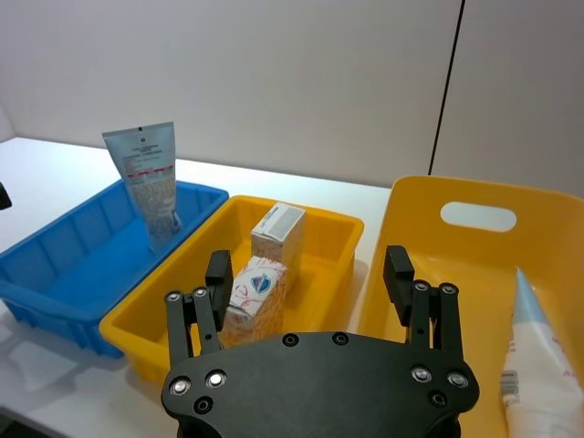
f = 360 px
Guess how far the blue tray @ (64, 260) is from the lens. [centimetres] The depth is 45.6 cm.
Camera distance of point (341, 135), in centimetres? Point (341, 135) sits about 60.3 cm away.
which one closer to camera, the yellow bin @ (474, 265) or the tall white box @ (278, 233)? Looks like the tall white box.
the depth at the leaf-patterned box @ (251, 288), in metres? The depth is 0.283 m.
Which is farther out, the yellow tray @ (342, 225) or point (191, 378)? The yellow tray @ (342, 225) is farther.
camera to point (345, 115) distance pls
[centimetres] 58.1 cm, roughly.
